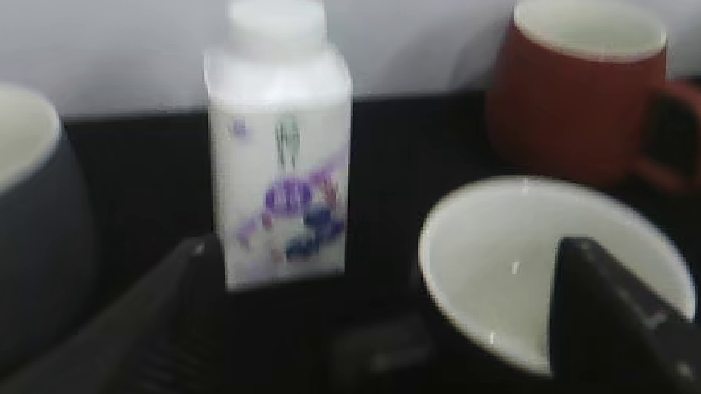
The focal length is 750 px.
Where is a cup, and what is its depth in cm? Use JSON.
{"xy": [580, 81], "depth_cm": 36.3}
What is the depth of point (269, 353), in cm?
28.5
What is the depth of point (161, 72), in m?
0.42
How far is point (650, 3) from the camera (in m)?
0.48
